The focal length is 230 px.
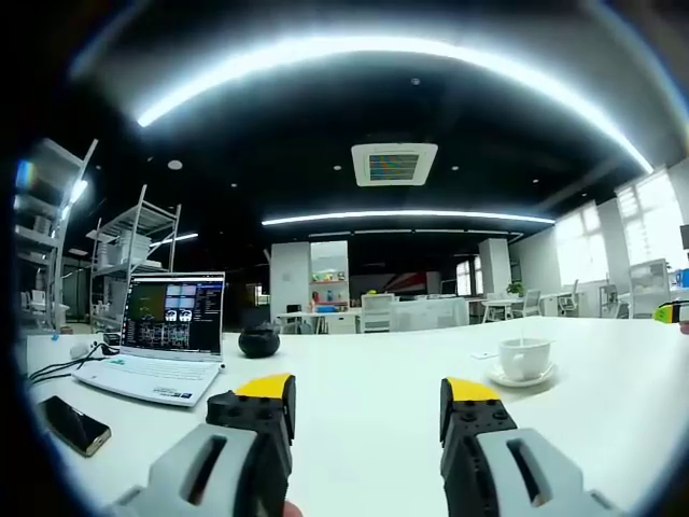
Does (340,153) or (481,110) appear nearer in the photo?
(481,110)

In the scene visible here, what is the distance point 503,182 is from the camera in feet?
9.38

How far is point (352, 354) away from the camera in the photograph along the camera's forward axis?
26.77 inches

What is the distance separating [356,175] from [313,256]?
2088mm

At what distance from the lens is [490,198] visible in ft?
11.32

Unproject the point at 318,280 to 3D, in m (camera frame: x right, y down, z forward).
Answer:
(-0.830, 0.079, 4.198)

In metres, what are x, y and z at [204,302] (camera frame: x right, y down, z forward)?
(-0.418, 0.068, 0.491)

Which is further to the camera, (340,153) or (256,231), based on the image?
(256,231)

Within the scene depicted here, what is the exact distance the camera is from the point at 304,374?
48.5 cm

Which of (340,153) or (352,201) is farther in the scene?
(352,201)

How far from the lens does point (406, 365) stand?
53.0cm

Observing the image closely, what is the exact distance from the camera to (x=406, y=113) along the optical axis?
1763mm

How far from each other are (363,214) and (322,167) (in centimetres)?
165.2

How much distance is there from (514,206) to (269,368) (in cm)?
482.5

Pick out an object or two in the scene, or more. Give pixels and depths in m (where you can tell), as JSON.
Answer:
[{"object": "open laptop", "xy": [162, 339]}, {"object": "white table", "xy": [366, 399], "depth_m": 0.345}, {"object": "phone", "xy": [74, 423]}]

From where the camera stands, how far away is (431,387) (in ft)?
1.22

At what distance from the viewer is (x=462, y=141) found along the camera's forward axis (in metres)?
2.09

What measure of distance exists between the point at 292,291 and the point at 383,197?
10.794ft
